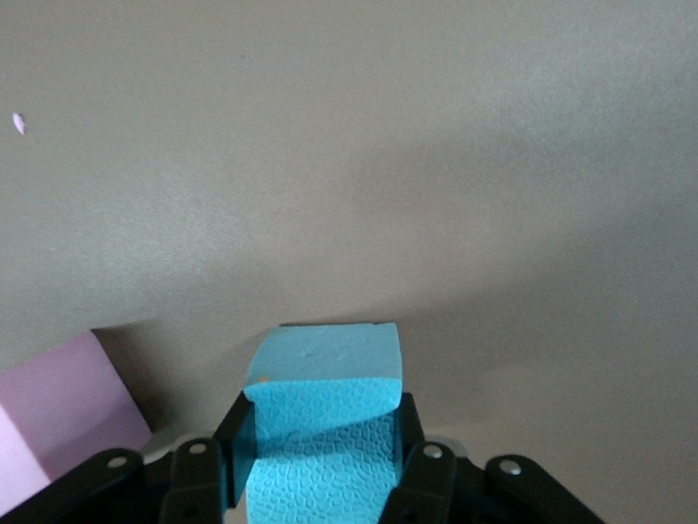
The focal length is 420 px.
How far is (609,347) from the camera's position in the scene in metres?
0.202

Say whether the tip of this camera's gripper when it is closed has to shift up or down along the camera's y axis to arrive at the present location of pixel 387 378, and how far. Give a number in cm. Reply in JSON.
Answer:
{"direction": "up", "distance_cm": 2.5}

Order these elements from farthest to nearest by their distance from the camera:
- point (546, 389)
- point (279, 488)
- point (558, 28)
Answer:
point (546, 389)
point (558, 28)
point (279, 488)

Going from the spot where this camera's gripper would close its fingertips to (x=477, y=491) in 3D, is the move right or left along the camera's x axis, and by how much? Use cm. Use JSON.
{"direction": "right", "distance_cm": 4.2}

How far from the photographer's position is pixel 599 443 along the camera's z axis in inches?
8.26

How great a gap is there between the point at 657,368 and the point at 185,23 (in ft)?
0.893

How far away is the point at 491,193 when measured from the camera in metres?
0.193

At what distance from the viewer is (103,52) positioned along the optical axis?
19.0cm

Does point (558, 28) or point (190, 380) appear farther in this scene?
point (190, 380)

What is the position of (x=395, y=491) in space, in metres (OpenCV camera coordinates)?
(0.009, 0.049, 0.092)

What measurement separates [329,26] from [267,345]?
141 mm

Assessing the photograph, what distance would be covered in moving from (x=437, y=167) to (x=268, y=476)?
0.144 m

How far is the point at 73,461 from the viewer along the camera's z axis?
172 mm

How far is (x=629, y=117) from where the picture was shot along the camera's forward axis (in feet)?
0.606

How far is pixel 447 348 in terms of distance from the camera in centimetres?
20.5

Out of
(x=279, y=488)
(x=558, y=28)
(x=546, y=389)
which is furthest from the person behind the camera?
(x=546, y=389)

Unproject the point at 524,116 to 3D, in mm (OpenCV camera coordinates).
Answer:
(76, -67, 187)

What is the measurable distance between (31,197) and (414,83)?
190 millimetres

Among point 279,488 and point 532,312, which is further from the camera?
point 532,312

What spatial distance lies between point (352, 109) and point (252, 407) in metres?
0.132

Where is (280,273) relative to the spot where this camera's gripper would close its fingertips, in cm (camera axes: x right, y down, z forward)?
(-2.4, -5.9, 3.9)

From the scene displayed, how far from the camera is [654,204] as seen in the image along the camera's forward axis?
0.624ft

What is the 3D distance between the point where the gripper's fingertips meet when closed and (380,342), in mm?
40

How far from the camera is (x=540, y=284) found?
0.198 meters

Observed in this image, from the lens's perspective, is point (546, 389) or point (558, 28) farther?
point (546, 389)

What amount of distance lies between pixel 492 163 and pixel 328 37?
0.092 meters

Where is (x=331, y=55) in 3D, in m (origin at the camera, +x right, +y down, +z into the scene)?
(-0.009, -0.094, 0.186)
